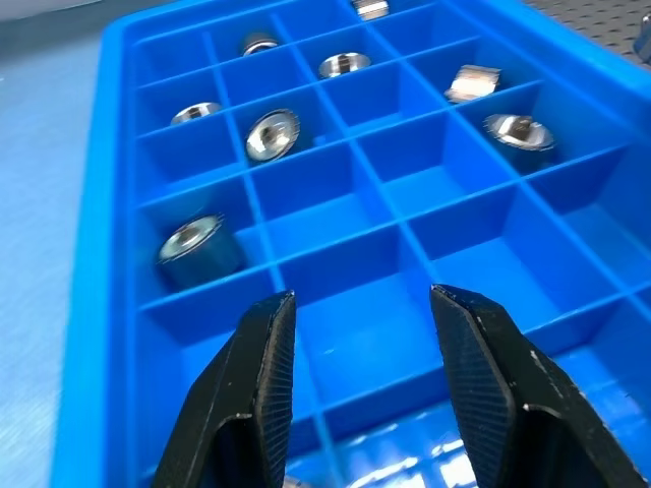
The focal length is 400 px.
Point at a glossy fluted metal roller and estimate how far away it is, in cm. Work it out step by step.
Location: (342, 63)
Endpoints: (318, 70), (366, 57)
Size in the image = sqrt((366 - 318)**2 + (70 - 57)**2) = 50 px
Real size ~ 3.2 cm
Distance = focal length * real size / size in the image = 400 * 3.2 / 50 = 25.6 cm
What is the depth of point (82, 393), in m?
0.104
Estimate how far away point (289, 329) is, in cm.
9.4
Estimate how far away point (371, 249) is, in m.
0.161
